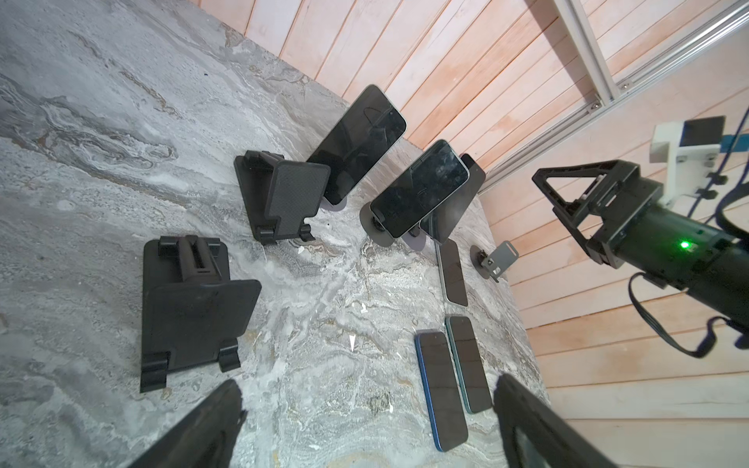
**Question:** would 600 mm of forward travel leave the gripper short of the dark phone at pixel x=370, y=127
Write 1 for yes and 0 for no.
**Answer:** 0

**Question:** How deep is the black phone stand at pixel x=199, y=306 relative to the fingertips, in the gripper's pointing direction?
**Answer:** 8.6 cm

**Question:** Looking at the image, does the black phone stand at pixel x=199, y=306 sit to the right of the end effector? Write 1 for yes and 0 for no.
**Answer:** 0

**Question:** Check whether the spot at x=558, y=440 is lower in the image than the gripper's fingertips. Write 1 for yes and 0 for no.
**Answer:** 1

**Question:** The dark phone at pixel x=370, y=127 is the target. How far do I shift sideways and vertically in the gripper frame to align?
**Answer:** 0.9 cm to the right, 5.8 cm up

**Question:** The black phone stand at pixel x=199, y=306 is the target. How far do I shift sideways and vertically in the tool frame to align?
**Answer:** 11.6 cm to the left, 3.3 cm down

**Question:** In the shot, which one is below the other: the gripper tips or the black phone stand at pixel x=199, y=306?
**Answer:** the gripper tips

